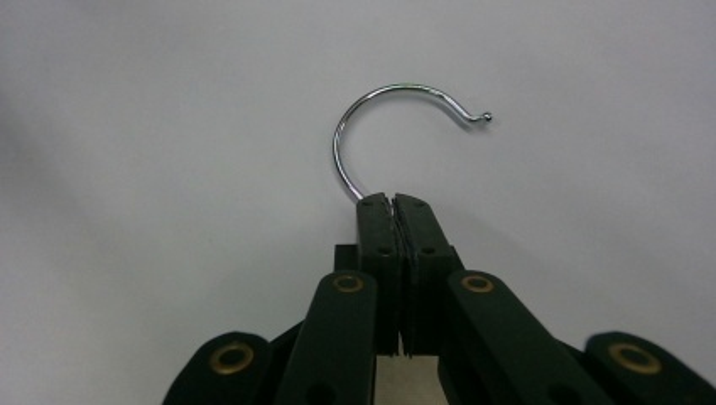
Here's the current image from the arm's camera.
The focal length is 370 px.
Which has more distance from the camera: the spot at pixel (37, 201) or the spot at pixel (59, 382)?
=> The spot at pixel (37, 201)
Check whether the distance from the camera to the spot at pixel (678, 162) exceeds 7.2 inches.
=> No
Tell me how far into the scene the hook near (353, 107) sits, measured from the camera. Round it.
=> Around 5 inches
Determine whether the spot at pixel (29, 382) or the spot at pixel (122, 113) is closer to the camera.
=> The spot at pixel (29, 382)
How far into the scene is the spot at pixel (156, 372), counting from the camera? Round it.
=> Around 4 inches
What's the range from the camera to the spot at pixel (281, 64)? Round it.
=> Around 5 inches
